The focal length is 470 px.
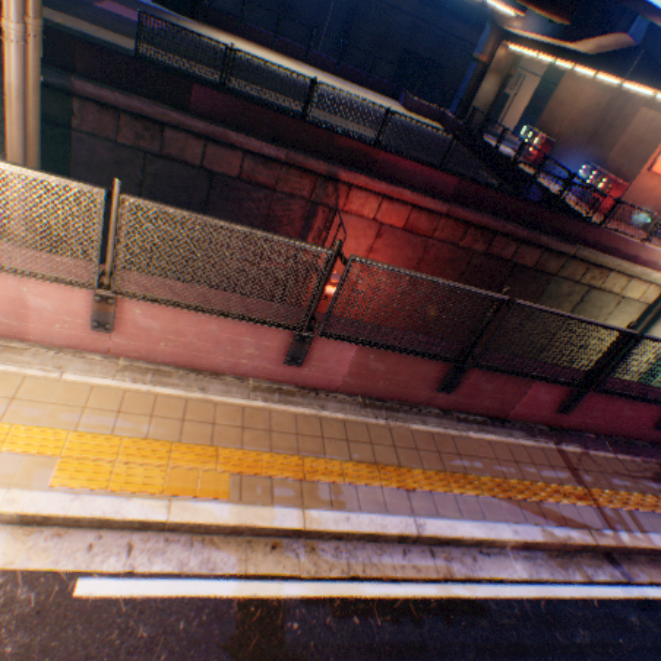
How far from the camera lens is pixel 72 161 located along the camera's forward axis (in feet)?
47.6

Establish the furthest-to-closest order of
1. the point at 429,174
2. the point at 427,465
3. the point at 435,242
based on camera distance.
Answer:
the point at 435,242 > the point at 429,174 > the point at 427,465

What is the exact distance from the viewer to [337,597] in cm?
473

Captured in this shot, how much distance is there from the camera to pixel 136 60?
43.9 ft

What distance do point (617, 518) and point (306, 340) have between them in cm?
532

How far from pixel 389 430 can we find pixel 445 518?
1385 mm

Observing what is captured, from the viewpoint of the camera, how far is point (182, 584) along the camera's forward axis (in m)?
4.38

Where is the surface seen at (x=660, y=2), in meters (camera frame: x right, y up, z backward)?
(10.22, 10.14, -13.84)

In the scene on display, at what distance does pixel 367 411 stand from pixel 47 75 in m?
13.0

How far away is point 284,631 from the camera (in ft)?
14.2

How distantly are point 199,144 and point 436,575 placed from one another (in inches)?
534

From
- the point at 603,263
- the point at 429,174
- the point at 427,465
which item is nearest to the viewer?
the point at 427,465

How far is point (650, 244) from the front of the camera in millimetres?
19025

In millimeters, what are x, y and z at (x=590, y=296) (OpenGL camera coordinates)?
(11534, 1517, -20105)

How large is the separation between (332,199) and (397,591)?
1326 centimetres

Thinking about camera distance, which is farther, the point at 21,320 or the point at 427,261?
the point at 427,261

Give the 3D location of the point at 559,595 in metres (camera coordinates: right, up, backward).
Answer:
(2.81, -3.24, -5.60)

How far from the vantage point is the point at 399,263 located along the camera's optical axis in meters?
18.0

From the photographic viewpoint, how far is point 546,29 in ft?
84.0

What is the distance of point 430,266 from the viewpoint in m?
18.2

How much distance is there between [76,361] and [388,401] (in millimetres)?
4138

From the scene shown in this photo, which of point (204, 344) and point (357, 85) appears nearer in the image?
point (204, 344)

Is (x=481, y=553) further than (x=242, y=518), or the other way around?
(x=481, y=553)
